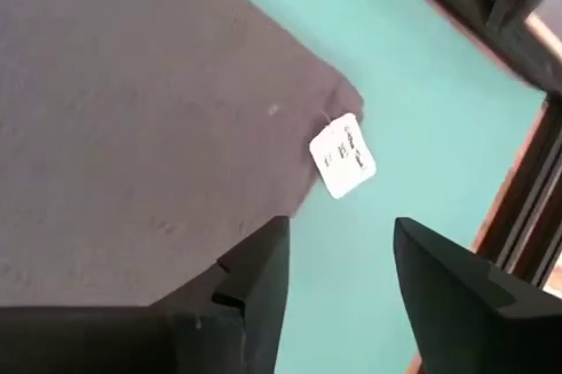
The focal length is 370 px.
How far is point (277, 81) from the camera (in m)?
0.214
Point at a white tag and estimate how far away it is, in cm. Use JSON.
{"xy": [340, 156], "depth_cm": 23.9}
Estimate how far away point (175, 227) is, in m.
0.205
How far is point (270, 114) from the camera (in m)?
0.215
